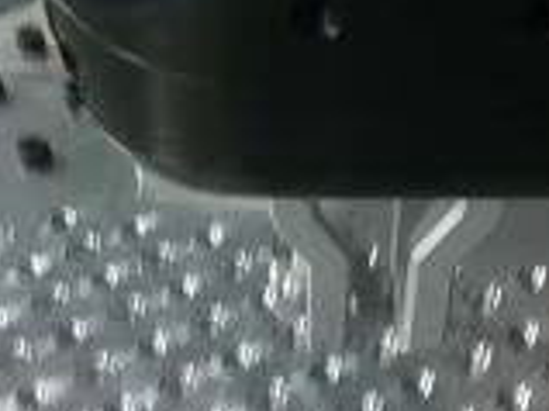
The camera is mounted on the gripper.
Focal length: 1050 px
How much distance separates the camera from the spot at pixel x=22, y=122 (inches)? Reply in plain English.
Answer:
The spot at pixel x=22, y=122 sits 12 inches from the camera.
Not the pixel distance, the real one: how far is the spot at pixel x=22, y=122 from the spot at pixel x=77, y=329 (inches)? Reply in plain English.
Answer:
The vector from the spot at pixel x=22, y=122 to the spot at pixel x=77, y=329 has a length of 4 inches.
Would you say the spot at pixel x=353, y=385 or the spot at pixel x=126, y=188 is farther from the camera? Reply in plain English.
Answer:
Depth comparison of the spot at pixel x=353, y=385 and the spot at pixel x=126, y=188: the farther is the spot at pixel x=126, y=188.
